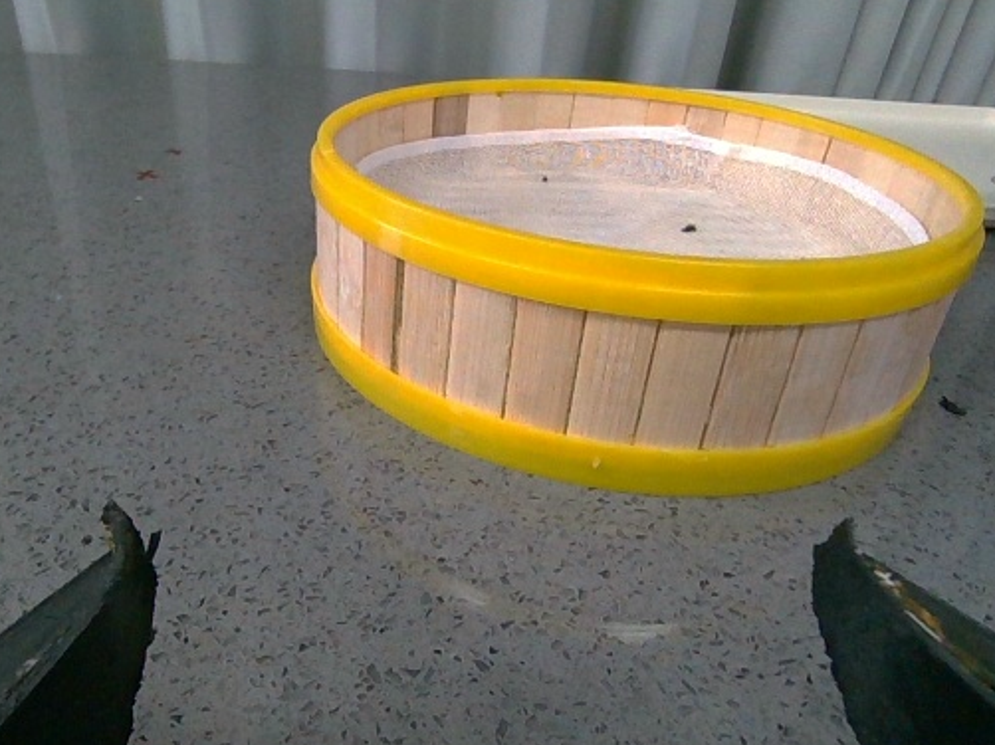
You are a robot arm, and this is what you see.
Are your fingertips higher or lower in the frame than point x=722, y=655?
Higher

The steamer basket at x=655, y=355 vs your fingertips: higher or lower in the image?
Higher

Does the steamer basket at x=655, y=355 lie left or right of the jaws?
Right

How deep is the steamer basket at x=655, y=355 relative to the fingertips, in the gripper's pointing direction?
About 9.8 cm

